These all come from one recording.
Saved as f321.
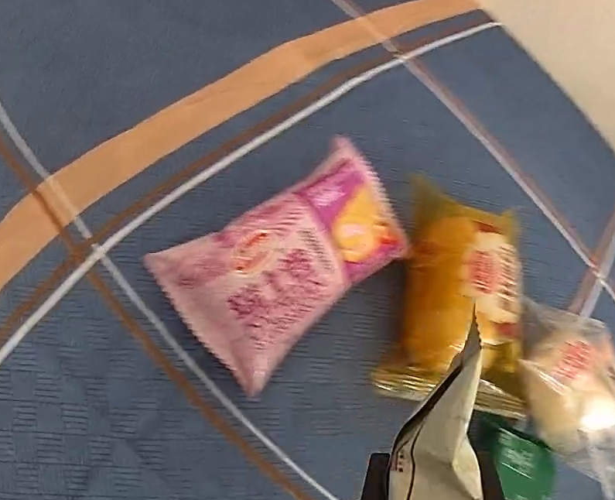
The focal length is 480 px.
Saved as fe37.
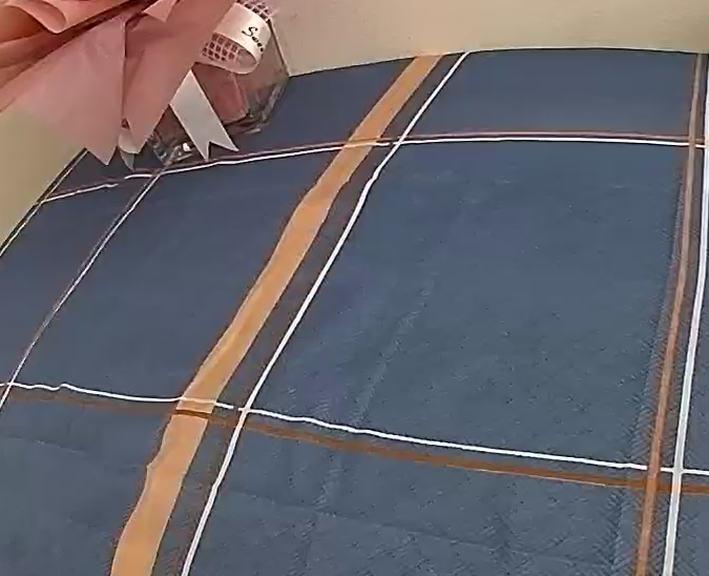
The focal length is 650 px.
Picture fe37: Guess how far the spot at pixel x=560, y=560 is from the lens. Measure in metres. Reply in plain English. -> Maybe 0.204 meters.
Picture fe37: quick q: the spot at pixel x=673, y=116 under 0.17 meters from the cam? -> no
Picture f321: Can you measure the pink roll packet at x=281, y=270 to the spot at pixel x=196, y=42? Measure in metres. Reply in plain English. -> About 0.153 meters.
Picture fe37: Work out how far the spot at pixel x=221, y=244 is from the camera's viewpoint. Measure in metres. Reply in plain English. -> The spot at pixel x=221, y=244 sits about 0.421 meters away.
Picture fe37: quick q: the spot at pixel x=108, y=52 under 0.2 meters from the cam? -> no
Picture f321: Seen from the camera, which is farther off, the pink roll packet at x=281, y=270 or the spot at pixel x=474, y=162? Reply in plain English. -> Looks like the spot at pixel x=474, y=162.
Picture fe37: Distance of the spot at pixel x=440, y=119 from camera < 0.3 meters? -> no
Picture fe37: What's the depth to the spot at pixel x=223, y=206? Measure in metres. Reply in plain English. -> I'd estimate 0.457 meters.
